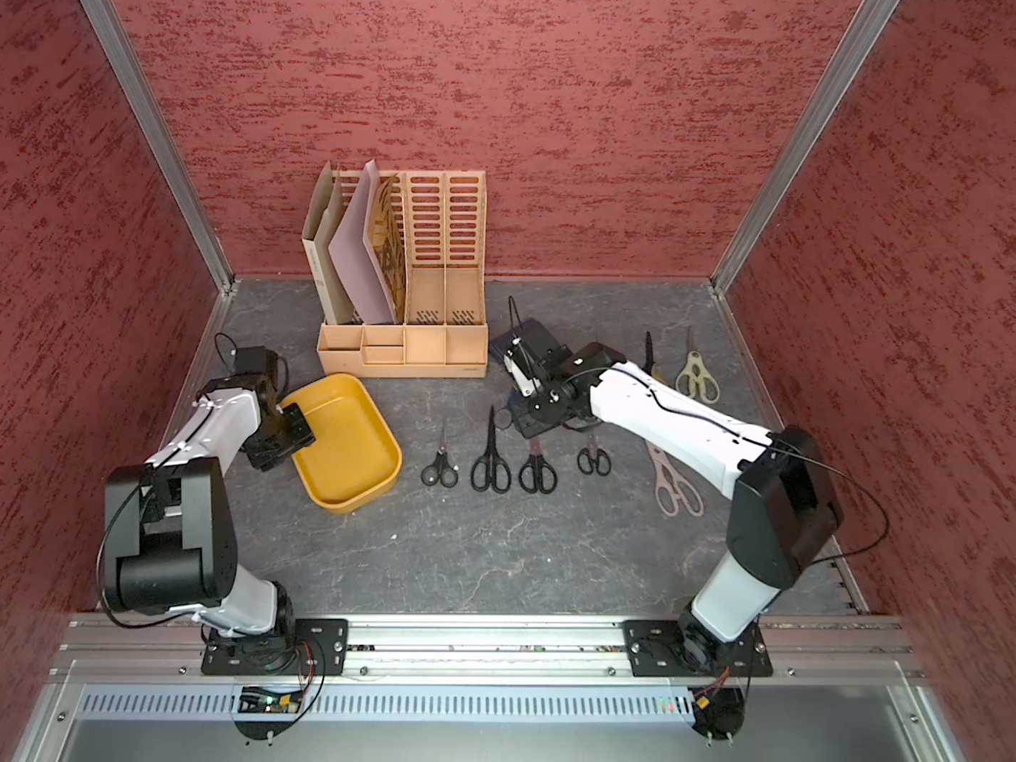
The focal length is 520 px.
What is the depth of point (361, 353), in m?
0.992
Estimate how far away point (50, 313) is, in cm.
72.9
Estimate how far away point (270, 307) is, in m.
1.180
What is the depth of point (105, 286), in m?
0.847
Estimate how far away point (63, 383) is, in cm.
75.4
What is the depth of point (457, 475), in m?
0.924
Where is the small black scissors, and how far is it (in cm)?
(439, 472), 92.9 cm
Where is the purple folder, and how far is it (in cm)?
(349, 249), 95.7 cm
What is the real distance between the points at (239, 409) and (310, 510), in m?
0.349
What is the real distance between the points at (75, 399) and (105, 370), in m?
0.081
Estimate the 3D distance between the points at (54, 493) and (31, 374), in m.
0.176
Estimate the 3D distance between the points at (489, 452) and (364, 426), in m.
0.240
